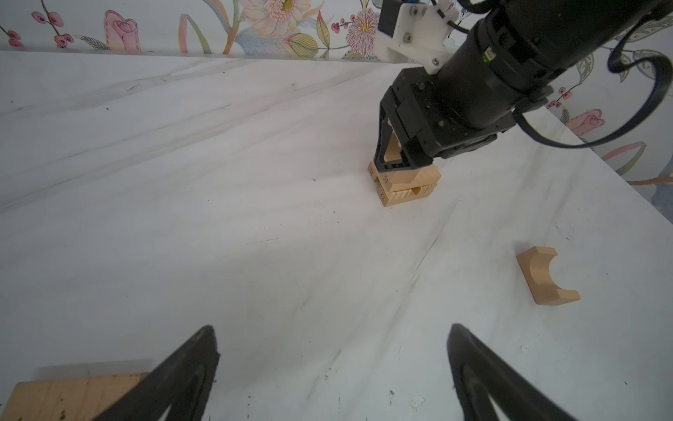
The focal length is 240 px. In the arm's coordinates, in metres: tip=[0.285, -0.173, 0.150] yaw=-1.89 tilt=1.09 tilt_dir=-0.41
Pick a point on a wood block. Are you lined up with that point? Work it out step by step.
Wood block: at (536, 258)
Going straight down, the gripper lands at: (301, 364)
Error right in the picture ≈ 0.282 m
Error up in the picture ≈ 0.104 m
Picture right, in the arm's axes = (cos(yaw), sin(yaw)) = (cos(-1.89), sin(-1.89)) = (-0.314, -0.949)
Picture up, in the arm's axes = (-sin(yaw), cos(yaw)) = (0.949, -0.314)
Move = error right * picture right + error up * picture up = 0.282 * (-0.314, -0.949) + 0.104 * (0.949, -0.314) = (0.010, -0.300) m
Target = tip + move = (0.285, -0.173) + (0.010, -0.300) = (0.295, -0.473) m
Distance to move = sqrt(0.010^2 + (-0.300)^2) = 0.300 m
Lined up (within 0.02 m)? 0.300 >= 0.02, so no
